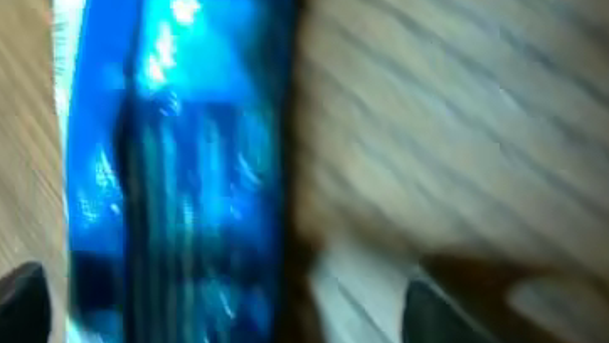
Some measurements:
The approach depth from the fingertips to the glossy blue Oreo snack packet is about 0.6 inches.
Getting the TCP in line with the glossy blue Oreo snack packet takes 0.3 inches to the left and 1.9 inches up.
